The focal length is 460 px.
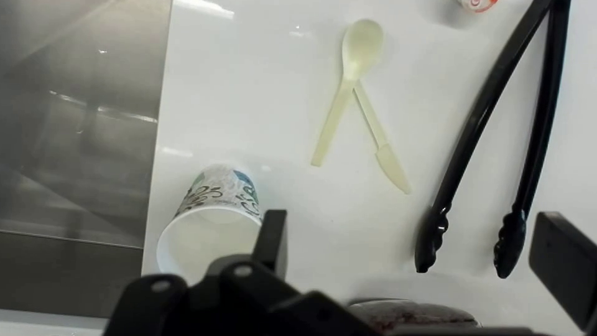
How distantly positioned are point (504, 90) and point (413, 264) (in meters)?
0.215

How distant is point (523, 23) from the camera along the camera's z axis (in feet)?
1.338

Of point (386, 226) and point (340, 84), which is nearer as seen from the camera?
point (340, 84)

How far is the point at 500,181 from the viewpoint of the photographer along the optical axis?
48.2cm

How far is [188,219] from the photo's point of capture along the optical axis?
0.342 meters

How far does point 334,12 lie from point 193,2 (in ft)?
0.391

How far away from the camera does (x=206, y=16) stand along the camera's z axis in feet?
1.287

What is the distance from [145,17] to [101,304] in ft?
1.105

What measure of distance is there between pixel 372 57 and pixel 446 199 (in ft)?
0.515

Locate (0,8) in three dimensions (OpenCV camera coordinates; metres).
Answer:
(-0.325, -0.174, 0.523)

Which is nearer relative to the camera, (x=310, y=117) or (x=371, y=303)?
(x=310, y=117)

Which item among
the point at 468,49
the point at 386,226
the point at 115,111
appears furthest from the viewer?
the point at 115,111

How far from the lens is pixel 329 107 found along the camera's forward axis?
43.2cm

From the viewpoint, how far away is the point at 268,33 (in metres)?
0.401

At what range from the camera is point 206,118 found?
0.428 metres

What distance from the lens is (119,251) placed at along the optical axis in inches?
25.50

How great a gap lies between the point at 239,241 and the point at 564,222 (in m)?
0.252

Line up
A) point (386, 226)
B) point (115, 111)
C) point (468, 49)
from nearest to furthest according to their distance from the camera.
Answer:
point (468, 49), point (386, 226), point (115, 111)

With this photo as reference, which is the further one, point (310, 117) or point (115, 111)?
point (115, 111)

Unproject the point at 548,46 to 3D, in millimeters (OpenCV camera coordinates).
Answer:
(233, -113, 416)

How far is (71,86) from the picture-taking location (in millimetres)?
563

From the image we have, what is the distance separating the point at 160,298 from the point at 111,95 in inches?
20.47

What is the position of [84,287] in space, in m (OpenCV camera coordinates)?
(-0.258, 0.145, 0.563)
